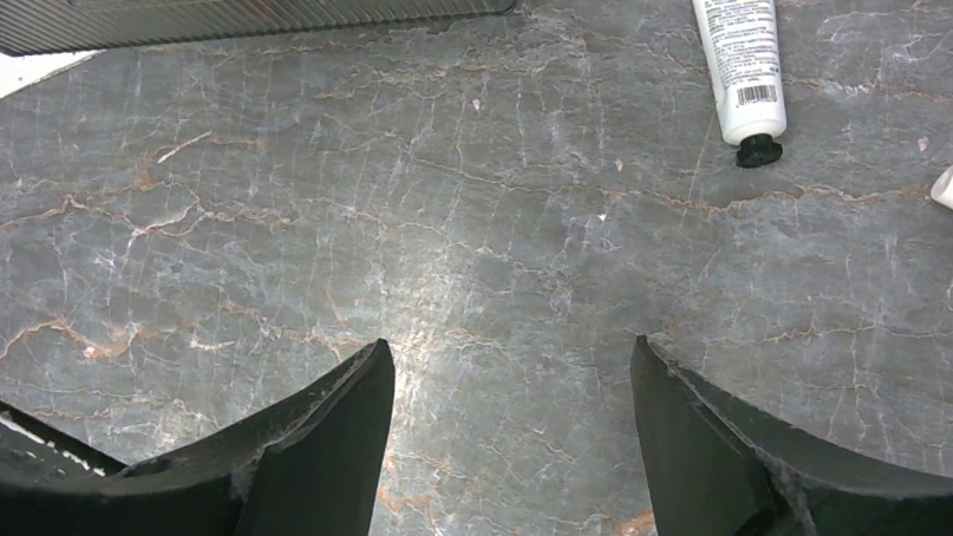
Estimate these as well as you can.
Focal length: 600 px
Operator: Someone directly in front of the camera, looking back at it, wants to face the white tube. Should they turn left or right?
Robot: left
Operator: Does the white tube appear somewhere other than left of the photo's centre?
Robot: yes
